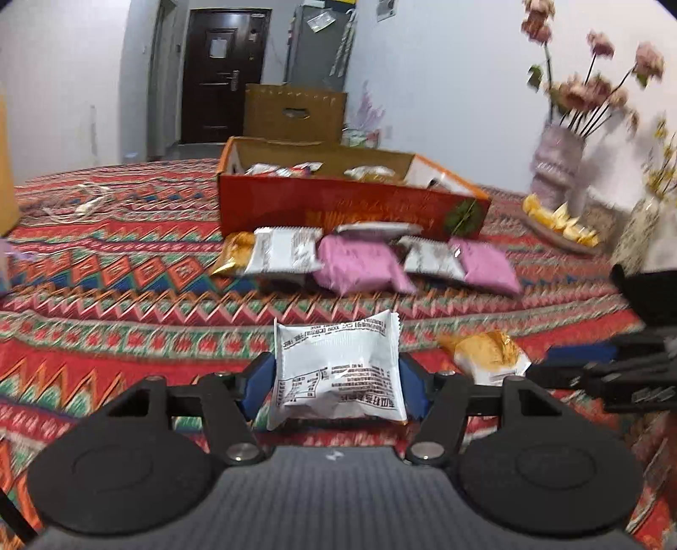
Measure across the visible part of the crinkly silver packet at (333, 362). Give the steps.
True size ≈ 4.6 cm
Endpoints: (331, 324), (336, 419)
Size in the image = sqrt((336 - 331)^2 + (419 - 324)^2) = 95 px
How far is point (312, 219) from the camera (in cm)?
32.2
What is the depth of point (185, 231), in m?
0.315
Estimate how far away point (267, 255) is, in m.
0.250
